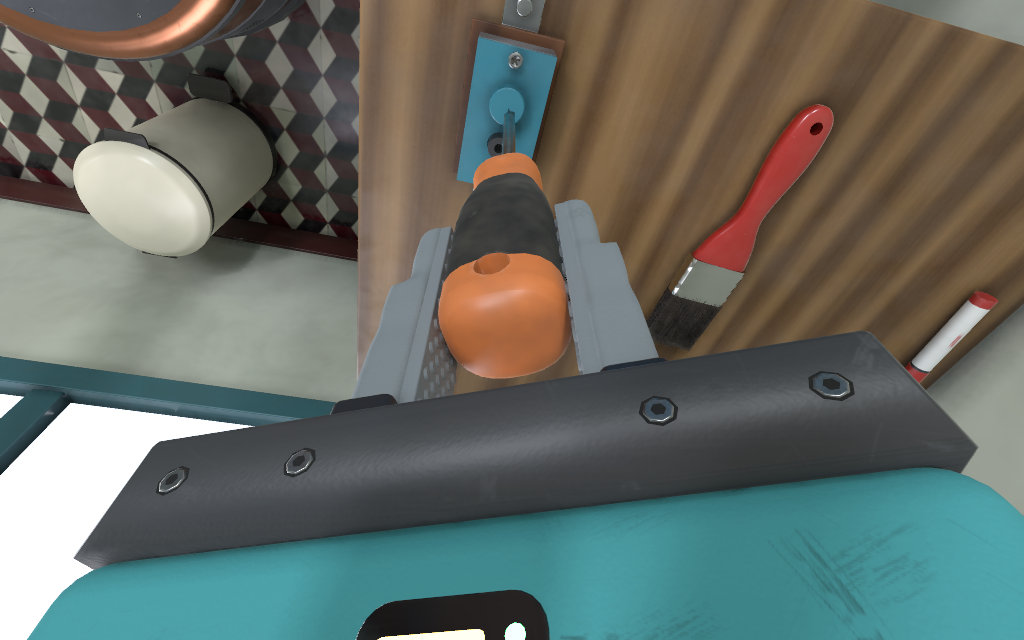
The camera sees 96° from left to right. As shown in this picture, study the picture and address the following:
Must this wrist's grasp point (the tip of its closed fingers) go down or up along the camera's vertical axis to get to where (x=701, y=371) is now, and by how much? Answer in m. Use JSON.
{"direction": "down", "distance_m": 0.033}

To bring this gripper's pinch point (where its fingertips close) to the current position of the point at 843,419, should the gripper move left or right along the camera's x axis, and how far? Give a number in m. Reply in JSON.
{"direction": "right", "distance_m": 0.039}

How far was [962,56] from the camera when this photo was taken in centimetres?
30.3

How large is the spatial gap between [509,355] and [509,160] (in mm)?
91

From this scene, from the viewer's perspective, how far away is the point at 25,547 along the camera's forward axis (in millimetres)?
632

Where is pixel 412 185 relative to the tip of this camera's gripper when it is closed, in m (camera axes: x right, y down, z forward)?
(-0.076, -0.079, 0.207)

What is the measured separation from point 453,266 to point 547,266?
0.024m

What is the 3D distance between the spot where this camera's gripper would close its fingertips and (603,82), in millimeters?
220

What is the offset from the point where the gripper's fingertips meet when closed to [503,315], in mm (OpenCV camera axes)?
(-1, 25, -49)

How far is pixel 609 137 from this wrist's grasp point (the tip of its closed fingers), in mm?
225

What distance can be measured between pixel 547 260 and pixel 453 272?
2.3cm

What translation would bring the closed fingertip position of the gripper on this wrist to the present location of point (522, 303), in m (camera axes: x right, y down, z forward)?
(0.003, 0.022, -0.050)

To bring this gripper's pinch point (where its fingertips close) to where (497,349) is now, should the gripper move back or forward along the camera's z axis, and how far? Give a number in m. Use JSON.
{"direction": "back", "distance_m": 0.044}

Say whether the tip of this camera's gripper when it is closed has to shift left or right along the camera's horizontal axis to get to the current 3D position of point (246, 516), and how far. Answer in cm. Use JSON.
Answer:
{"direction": "left", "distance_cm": 3.4}

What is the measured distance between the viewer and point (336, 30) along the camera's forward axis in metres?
1.057

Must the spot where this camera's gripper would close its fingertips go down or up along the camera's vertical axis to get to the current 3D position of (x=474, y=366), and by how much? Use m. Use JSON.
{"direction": "down", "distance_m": 0.037}

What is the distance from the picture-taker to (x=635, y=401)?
61mm

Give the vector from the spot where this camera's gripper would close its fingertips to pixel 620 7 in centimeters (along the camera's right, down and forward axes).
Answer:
(6.8, -16.8, 13.5)

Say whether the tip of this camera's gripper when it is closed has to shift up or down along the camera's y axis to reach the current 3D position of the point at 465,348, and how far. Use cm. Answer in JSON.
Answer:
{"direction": "down", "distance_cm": 3.2}

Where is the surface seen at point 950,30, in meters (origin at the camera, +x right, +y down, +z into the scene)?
(0.279, -0.184, 0.293)
